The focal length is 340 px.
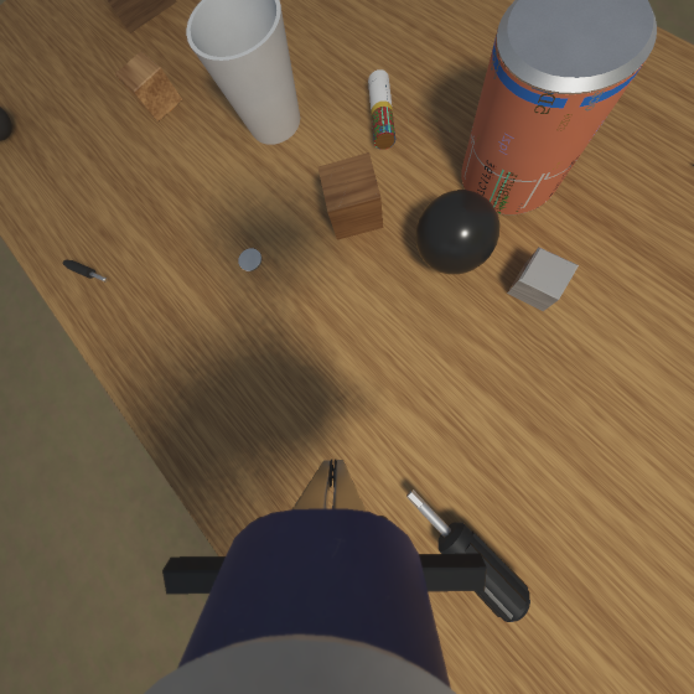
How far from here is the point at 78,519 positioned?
110.5 cm

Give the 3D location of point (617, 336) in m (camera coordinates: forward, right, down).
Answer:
(0.237, 0.190, -0.007)

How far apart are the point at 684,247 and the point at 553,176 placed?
11.5cm

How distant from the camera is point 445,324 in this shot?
257mm

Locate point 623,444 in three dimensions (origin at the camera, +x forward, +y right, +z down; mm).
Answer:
(223, 183, 64)

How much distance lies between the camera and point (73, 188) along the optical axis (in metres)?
0.34

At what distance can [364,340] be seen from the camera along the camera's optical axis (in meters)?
0.26

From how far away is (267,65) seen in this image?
24.3 centimetres

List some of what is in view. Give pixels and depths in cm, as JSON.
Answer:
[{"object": "battery", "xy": [382, 109], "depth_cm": 28.3}, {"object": "plug", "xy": [83, 270], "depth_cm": 30.5}, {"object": "screwdriver", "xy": [500, 578], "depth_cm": 19.7}, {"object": "block", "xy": [352, 196], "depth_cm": 24.6}, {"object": "ball", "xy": [457, 232], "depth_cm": 21.4}, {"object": "can", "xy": [550, 93], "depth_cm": 16.8}]

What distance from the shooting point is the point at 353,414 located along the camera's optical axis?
0.829 ft

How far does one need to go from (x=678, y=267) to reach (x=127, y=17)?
56.9 centimetres

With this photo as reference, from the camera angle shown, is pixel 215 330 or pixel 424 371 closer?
pixel 424 371

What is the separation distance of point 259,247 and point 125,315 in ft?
0.44

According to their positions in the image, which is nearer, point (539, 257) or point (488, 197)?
point (539, 257)

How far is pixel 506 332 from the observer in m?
0.25

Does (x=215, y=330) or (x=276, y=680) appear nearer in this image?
(x=276, y=680)

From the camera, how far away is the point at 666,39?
0.914ft

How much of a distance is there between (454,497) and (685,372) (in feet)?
0.58
